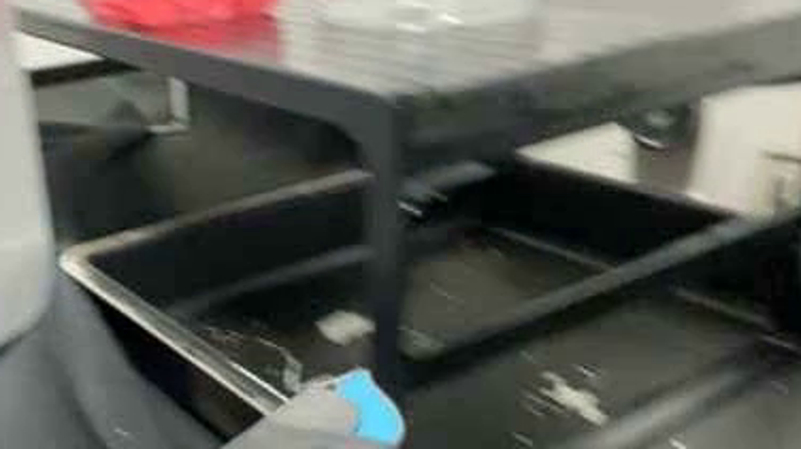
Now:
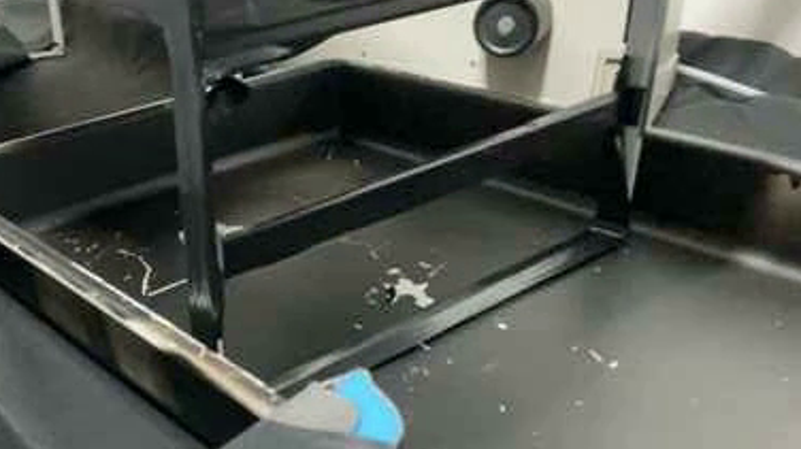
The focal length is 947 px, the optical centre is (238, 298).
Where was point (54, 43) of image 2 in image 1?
[173, 117]
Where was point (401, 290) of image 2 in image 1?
[560, 398]
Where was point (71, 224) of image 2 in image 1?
[208, 310]
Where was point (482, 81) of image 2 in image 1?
[634, 174]
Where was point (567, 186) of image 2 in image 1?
[734, 289]
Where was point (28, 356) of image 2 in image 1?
out of view
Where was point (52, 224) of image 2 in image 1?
[190, 310]
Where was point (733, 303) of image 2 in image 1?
out of view
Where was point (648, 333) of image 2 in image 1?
out of view
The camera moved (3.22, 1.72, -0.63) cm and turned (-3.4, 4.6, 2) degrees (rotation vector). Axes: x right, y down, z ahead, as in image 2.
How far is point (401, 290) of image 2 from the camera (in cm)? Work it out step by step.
In image 1: (560, 398)
Lens distortion: small
Corrected for the turn = (560, 398) rotated by (3.4, -4.6, -2) degrees = (478, 330)
Parallax in x = 478 − 401 = 77 px
Pixels from centre = 478 − 238 = 240 px
Depth = (focal length × move right − pixels from centre × move ahead) / parallax = (947 × 3.22 − 240 × (-0.63)) / 77 = (3049.34 − (-151.2)) / 77 = 3200.54 / 77 = 41.6 cm
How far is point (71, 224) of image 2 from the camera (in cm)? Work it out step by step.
In image 1: (208, 310)
Lens distortion: small
Corrected for the turn = (208, 310) rotated by (3.4, -4.6, -2) degrees = (131, 256)
Parallax in x = 131 − 71 = 60 px
Pixels from centre = 131 − 238 = -107 px
Depth = (focal length × move right − pixels from centre × move ahead) / parallax = (947 × 3.22 − (-107) × (-0.63)) / 60 = (3049.34 − 67.41) / 60 = 2981.93 / 60 = 49.7 cm
